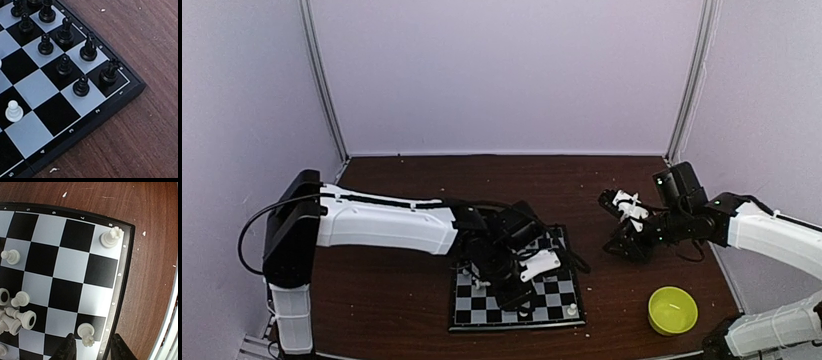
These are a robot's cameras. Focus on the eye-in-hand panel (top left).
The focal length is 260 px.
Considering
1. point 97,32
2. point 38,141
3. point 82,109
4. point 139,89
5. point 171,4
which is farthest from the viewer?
point 171,4

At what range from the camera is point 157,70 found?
293mm

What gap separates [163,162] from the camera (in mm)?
244

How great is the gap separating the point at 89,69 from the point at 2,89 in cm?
8.8

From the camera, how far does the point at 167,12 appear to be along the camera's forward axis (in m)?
0.343

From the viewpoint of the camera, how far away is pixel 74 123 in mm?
230

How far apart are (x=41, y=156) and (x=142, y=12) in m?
0.232

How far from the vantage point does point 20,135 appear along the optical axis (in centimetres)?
21.5

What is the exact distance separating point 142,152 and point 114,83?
2.87 inches

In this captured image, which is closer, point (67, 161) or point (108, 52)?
point (67, 161)

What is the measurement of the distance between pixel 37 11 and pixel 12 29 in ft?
0.123

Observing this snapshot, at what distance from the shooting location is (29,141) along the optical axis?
214 mm

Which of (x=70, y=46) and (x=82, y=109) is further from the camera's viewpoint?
(x=70, y=46)

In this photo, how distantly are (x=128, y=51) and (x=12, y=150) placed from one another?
172 mm

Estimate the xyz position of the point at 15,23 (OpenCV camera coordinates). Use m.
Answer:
(-0.078, -0.073, 0.269)

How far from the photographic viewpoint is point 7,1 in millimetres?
283

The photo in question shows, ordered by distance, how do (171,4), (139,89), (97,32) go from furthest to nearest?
(171,4) → (97,32) → (139,89)

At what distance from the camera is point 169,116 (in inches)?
10.59

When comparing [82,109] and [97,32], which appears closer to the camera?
[82,109]

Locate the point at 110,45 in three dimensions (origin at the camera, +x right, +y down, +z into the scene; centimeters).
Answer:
(2.5, -5.0, 29.7)

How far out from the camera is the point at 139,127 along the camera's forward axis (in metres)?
0.256

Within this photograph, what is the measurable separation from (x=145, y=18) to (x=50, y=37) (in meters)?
0.137

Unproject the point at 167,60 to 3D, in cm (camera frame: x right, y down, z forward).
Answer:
(9.6, -3.6, 30.3)
